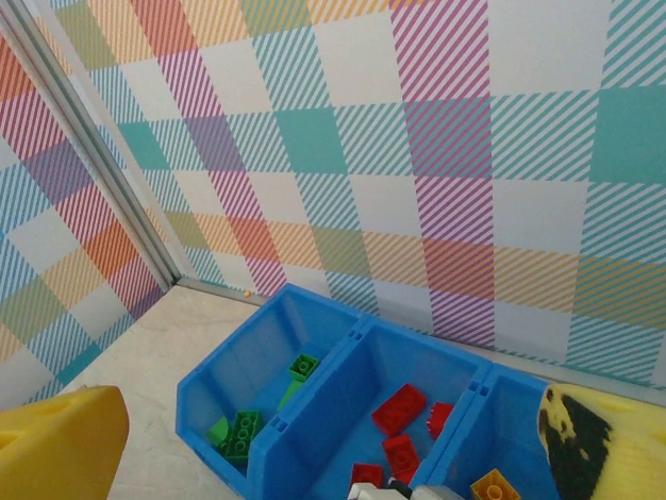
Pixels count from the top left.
The scene depth at the spot at (x=450, y=207) is 19 inches.
By my estimate, the spot at (x=68, y=372) is 31 inches from the camera.
Between the spot at (x=384, y=277) and the spot at (x=646, y=297), the lens is nearest to the spot at (x=646, y=297).
The range from the camera to the spot at (x=620, y=272) is 17 inches.
In camera coordinates, the spot at (x=194, y=409) has a depth of 20 inches.
The scene depth at the spot at (x=522, y=356) is 23 inches.
